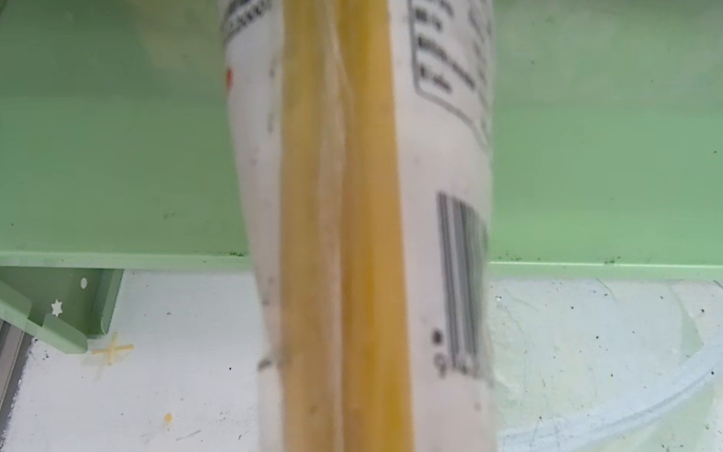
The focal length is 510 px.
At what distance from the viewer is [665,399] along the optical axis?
0.901 feet

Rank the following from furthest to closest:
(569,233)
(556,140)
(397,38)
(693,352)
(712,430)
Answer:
(693,352), (712,430), (556,140), (569,233), (397,38)

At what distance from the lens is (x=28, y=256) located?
196 mm

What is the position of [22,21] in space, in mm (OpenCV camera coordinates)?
(-153, -85, 251)

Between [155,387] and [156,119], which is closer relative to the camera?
[156,119]

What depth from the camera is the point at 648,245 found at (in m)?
0.184

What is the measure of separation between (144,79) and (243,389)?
159 millimetres

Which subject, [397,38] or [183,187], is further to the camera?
[183,187]

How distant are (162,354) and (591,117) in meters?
0.258

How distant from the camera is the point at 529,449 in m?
0.266

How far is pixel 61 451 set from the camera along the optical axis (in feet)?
0.917

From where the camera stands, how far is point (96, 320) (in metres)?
0.309

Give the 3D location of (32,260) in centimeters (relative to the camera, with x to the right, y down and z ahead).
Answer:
(-12.1, 1.3, 19.7)

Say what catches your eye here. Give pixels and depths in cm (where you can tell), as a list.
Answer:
- clear bag (356,273)
- shelf (710,108): 21.2 cm

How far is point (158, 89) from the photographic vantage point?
22.8 cm

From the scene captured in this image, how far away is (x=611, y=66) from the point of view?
0.741ft

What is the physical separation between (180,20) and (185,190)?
0.288ft

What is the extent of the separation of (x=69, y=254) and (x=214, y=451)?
136 mm
